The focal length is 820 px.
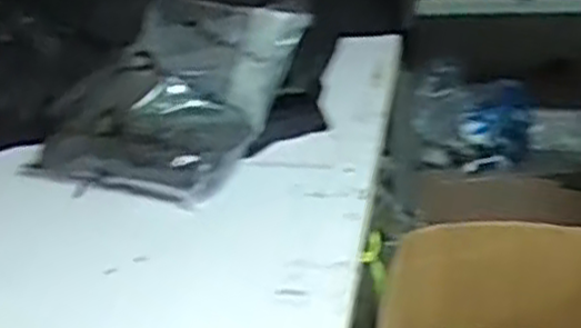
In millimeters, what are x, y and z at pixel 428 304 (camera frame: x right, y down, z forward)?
(220, 224, 1336)

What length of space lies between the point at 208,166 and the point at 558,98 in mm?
1394

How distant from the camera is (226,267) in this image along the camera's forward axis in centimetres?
81.7

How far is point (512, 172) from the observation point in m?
1.983

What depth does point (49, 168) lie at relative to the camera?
3.219 feet

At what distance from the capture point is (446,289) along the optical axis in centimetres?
130.7

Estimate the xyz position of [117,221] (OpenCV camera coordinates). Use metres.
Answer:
(-0.183, 0.061, 0.865)

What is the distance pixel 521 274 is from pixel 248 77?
0.559 m

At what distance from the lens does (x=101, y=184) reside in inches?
37.26

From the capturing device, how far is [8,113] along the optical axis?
110.0 centimetres

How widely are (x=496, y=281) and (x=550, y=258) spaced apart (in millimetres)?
93

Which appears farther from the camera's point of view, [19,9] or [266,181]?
[19,9]

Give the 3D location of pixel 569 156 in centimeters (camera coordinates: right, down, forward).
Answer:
(66.1, -1.9, 198.8)

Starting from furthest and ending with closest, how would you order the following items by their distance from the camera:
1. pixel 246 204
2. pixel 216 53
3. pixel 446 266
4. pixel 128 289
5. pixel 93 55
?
pixel 446 266
pixel 93 55
pixel 216 53
pixel 246 204
pixel 128 289

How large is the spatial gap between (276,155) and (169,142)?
0.147m

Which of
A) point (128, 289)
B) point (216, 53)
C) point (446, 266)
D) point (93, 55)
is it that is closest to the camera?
point (128, 289)

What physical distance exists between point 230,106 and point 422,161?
1.079m

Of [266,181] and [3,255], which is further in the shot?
[266,181]

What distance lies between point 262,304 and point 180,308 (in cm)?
8.0

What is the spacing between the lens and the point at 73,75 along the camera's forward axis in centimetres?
110.2

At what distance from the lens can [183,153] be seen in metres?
0.912

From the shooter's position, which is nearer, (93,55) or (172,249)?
(172,249)

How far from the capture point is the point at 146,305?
2.627 ft
